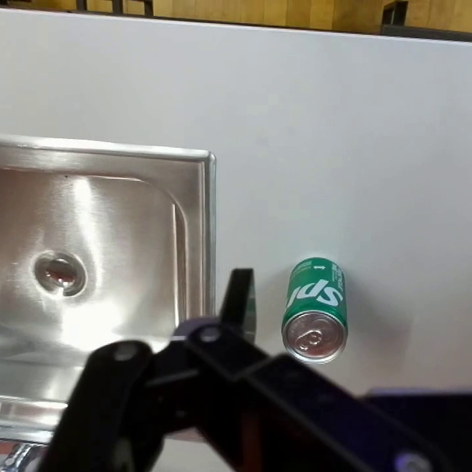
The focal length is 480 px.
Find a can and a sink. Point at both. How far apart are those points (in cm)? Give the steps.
Can: pixel (317, 309), depth: about 42.2 cm
Sink: pixel (131, 216), depth: about 53.6 cm
Difference in the image plane: about 21.9 cm
Depth difference = 53.6 - 42.2 = 11.4 cm
Total distance = sqrt(difference in the image plane^2 + depth difference^2) = sqrt(21.9^2 + 11.4^2) = 24.7 cm
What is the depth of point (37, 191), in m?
0.552
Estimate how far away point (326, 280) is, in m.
0.465
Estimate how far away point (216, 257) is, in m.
0.504
